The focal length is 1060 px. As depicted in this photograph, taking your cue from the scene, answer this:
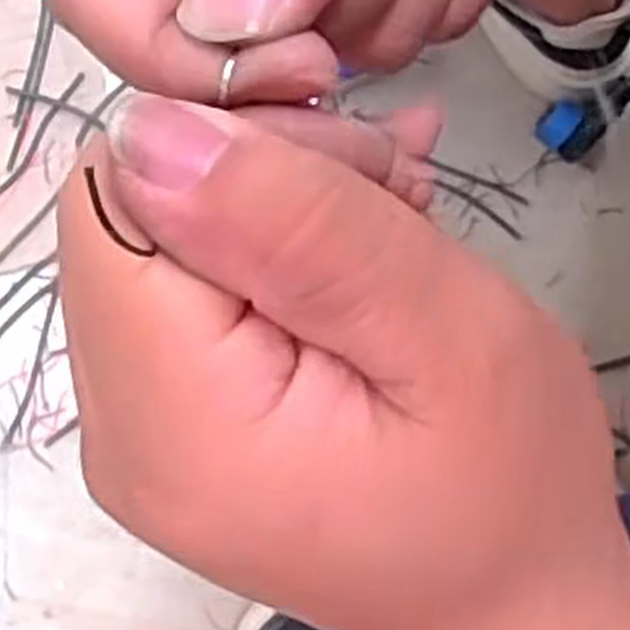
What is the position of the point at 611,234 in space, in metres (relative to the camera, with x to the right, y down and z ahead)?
(0.208, -0.058, 0.749)

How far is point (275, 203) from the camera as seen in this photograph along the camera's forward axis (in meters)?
0.14

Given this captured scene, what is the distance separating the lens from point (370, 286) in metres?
0.14

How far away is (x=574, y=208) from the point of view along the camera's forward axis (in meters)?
0.75

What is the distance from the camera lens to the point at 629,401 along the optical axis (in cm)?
74.7

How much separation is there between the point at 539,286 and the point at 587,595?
1.942ft

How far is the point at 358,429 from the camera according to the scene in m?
0.14

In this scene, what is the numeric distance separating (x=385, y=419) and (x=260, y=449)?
17mm

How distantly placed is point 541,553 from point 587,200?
0.62 metres

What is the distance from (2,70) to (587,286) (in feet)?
1.45

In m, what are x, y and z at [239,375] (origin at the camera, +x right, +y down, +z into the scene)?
(-0.010, 0.008, 0.139)

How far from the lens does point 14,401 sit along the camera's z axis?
28.95 inches

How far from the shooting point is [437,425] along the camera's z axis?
0.14 metres

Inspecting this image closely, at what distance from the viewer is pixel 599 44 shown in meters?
0.66

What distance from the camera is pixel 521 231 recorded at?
29.49 inches

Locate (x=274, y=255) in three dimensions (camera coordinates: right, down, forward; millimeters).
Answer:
(-5, -8, 135)
